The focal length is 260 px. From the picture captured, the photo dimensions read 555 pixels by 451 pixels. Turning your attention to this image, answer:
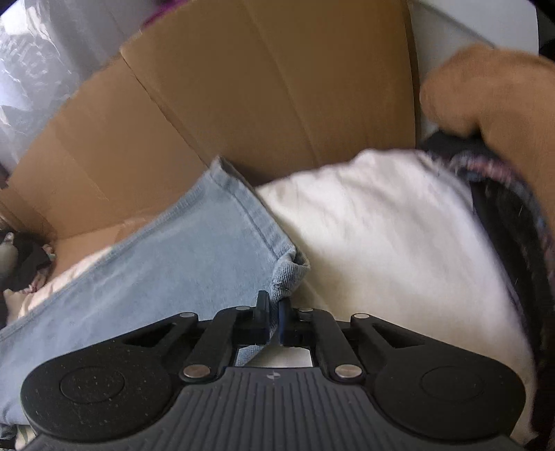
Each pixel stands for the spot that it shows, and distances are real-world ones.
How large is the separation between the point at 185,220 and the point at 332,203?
15.2cm

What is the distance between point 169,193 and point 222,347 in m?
0.285

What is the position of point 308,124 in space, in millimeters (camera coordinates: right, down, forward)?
(29, -102, 215)

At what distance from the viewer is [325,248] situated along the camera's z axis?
180 mm

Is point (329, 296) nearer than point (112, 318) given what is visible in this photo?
Yes

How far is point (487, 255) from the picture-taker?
12.7cm

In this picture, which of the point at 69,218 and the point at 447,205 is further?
the point at 69,218

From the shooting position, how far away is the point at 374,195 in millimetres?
185

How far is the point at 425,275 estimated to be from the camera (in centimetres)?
14.4

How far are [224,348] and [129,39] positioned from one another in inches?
10.03

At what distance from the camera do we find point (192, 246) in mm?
236

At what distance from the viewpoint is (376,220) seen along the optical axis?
0.579 feet

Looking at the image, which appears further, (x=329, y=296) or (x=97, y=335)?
(x=97, y=335)

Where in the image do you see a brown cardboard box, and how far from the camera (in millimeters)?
(260, 97), 199 millimeters

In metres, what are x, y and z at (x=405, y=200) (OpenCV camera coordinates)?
(0.094, -0.028, 0.171)

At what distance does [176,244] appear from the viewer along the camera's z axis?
24.8 centimetres

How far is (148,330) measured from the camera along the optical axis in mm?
75

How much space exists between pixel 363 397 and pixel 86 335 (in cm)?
28.9
